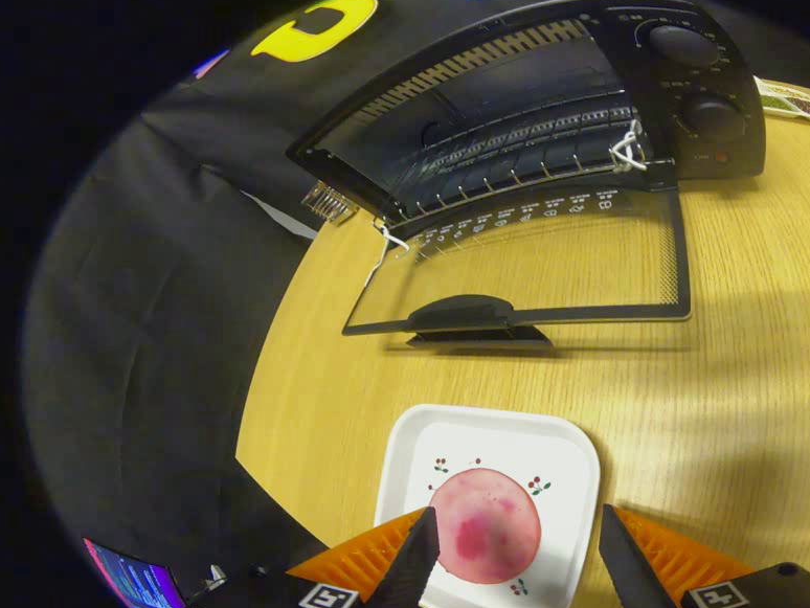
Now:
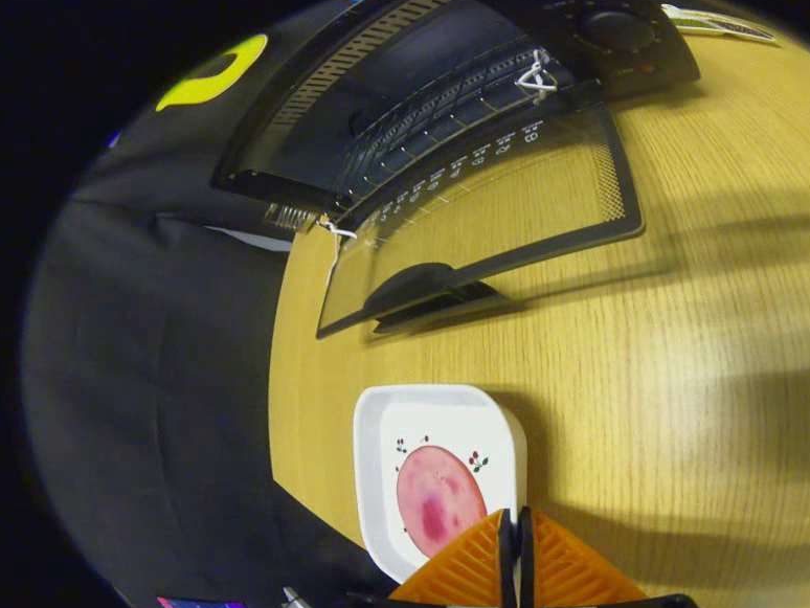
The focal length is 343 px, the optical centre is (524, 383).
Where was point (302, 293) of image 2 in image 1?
[320, 285]
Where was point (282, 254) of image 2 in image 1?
[302, 240]
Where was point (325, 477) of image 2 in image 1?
[303, 468]
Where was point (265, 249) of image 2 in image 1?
[287, 229]
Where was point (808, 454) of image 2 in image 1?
[771, 510]
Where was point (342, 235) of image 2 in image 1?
[392, 242]
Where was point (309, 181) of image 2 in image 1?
[373, 178]
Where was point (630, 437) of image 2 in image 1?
[629, 480]
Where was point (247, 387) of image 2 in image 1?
[231, 361]
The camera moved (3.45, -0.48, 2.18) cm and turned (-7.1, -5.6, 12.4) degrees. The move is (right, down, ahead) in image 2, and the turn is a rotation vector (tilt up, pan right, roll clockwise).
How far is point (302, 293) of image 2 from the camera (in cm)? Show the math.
In image 1: (320, 285)
Lens distortion: too large to triangulate
Depth by eye ~ 43.7 cm
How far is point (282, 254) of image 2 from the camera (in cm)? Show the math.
In image 1: (302, 240)
Lens distortion: too large to triangulate
Depth by eye ~ 71.0 cm
